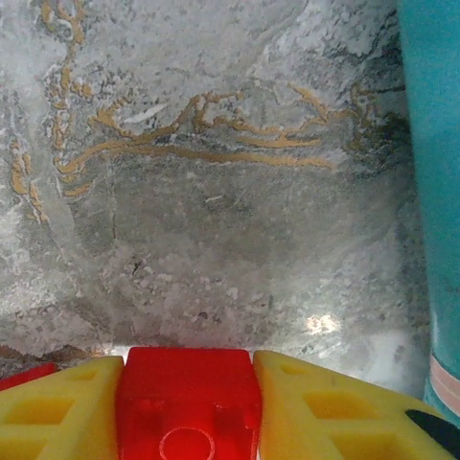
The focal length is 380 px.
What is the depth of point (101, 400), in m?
0.072
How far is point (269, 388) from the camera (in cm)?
7.7
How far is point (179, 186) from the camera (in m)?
0.093
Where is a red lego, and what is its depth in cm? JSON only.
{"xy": [184, 408], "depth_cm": 8.1}
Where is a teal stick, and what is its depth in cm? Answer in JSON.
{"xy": [451, 192], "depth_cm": 7.1}
